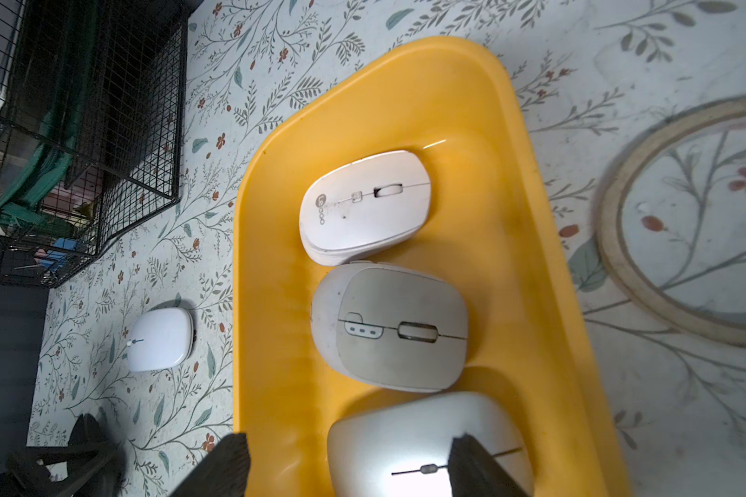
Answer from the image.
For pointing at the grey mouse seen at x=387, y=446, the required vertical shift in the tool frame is down.
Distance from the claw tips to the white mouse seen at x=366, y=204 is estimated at 132 millimeters.
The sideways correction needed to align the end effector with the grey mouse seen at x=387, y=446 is 18 millimeters right.
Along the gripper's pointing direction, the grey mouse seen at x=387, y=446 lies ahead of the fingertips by 44 millimeters.
